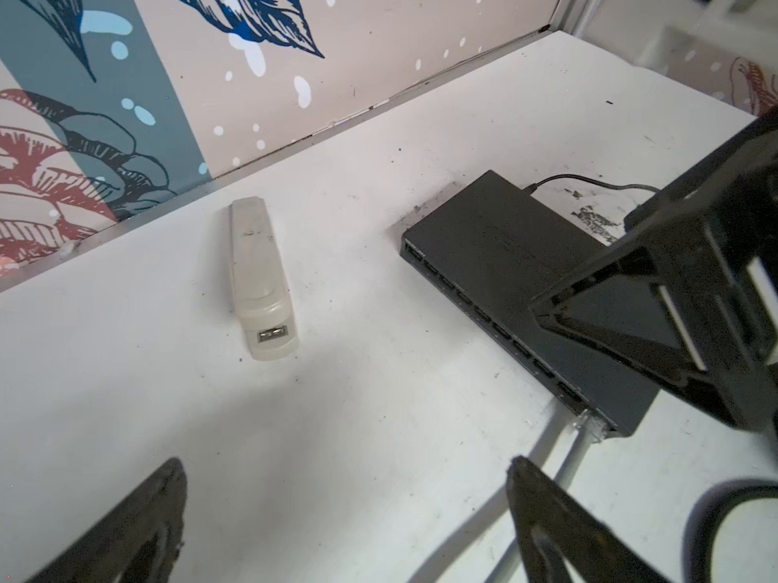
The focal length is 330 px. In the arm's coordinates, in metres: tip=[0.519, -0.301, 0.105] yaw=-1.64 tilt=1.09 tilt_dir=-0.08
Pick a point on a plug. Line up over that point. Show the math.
Plug: at (587, 428)
Going straight down, the gripper lands at: (339, 501)
Offset right in the picture ≈ 0.140 m
Offset up in the picture ≈ 0.031 m
Picture right, in the arm's axes = (cos(yaw), sin(yaw)) = (cos(-1.64), sin(-1.64)) = (-0.069, -0.998)
Picture up, in the arm's axes = (-sin(yaw), cos(yaw)) = (0.998, -0.069)
Move = offset right · picture right + offset up · picture up = 0.140 · (-0.069, -0.998) + 0.031 · (0.998, -0.069) = (0.021, -0.142) m
New position = tip + move = (0.519, -0.301) + (0.021, -0.142) = (0.540, -0.443) m
Length of the move = √(0.021² + (-0.142)²) = 0.144 m
Lined up to begin with (within 0.02 m)? 0.144 ≥ 0.02, so no
